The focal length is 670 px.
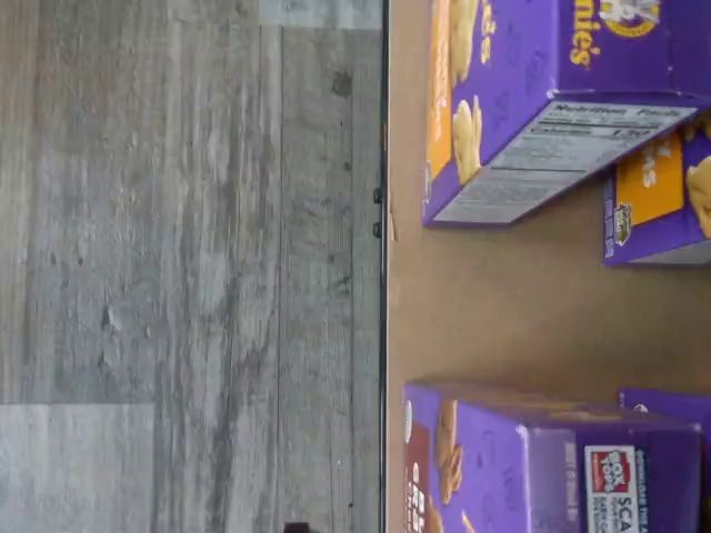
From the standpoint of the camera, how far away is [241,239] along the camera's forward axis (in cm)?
43.4

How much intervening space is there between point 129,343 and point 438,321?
19.6 centimetres

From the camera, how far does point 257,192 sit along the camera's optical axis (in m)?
0.437

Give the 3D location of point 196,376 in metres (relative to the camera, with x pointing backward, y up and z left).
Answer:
(-0.423, -0.062, 0.106)

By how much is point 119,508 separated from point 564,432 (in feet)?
1.088

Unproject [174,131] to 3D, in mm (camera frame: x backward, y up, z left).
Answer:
(-437, 95, 123)

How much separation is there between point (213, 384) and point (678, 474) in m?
0.310

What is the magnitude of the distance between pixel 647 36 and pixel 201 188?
0.312m

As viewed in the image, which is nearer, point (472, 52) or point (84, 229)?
point (472, 52)

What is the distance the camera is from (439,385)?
1.078 feet

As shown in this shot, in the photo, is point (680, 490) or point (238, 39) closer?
point (680, 490)

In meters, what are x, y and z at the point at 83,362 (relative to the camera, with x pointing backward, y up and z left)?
(-0.417, -0.052, 0.174)

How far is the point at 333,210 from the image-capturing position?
0.441m

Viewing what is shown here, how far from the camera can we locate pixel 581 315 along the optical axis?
0.375m

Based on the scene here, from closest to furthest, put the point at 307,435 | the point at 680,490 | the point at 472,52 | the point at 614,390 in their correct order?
the point at 680,490
the point at 472,52
the point at 614,390
the point at 307,435

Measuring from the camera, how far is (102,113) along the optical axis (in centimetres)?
43.4

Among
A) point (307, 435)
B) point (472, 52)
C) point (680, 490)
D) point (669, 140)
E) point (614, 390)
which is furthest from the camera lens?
point (307, 435)

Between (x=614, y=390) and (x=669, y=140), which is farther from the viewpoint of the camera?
(x=614, y=390)

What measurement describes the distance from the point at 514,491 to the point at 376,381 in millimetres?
261

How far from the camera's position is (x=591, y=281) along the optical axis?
0.377 metres

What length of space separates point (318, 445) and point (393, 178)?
6.92 inches

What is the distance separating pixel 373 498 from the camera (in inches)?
16.74

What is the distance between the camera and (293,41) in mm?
449
